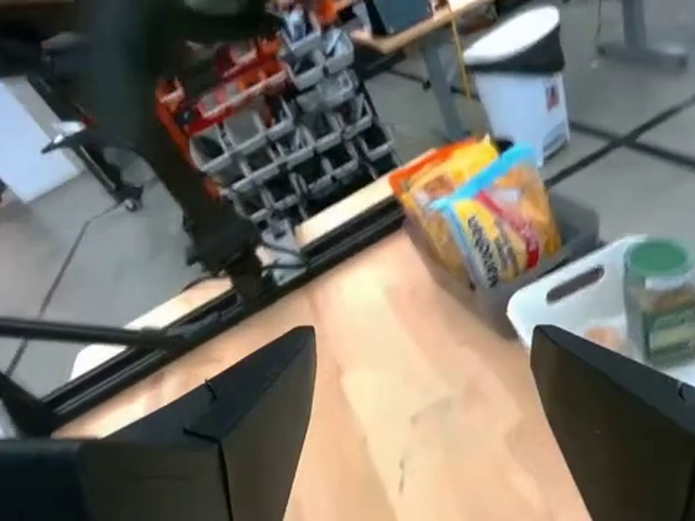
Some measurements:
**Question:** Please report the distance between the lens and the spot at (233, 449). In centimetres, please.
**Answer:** 6.3cm

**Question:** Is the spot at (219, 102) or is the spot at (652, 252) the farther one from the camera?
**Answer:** The spot at (219, 102)

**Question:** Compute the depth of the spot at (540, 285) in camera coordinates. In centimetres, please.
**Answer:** 39.7cm

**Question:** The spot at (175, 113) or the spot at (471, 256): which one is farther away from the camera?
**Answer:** The spot at (175, 113)

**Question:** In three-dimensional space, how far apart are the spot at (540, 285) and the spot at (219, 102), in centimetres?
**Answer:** 212.8cm

